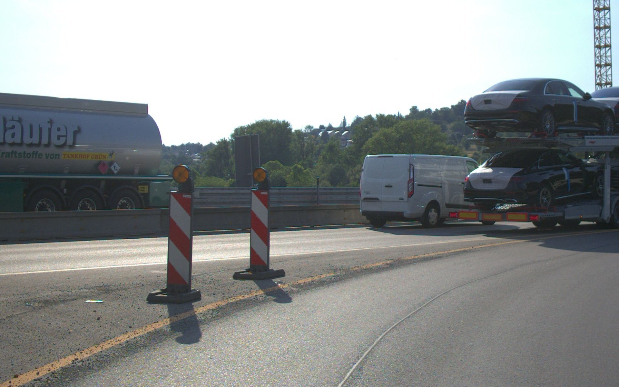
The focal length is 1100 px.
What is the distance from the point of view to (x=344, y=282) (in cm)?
1469

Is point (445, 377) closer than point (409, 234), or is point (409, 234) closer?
point (445, 377)

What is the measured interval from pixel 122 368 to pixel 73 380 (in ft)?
1.90

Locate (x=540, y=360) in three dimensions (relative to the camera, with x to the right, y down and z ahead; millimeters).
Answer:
(1881, 1373, 8921)

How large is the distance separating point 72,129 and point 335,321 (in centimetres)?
1926

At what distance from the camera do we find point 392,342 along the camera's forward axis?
979 cm

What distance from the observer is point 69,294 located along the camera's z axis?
509 inches

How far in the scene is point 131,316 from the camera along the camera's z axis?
435 inches

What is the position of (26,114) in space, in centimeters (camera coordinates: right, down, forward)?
(-711, -189, 2800)

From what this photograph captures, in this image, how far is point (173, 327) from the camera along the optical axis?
10.4m

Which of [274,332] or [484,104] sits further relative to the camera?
[484,104]

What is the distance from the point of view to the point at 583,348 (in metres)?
9.65

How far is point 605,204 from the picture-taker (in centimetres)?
2864

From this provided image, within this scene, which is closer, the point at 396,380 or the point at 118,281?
the point at 396,380

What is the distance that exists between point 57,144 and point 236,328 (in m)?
18.9

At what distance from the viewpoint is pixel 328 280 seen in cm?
1501

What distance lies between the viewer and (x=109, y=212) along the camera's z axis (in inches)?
964

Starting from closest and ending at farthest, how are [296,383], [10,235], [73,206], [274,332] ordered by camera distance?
[296,383] → [274,332] → [10,235] → [73,206]

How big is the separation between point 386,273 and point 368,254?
12.2 ft

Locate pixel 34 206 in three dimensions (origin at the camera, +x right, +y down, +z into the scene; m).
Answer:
(-6.85, 0.43, 27.78)

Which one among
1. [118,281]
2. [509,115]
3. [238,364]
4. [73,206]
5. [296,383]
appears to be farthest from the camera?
[73,206]

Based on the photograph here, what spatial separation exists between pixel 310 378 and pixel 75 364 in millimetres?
1803

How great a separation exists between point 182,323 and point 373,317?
199cm
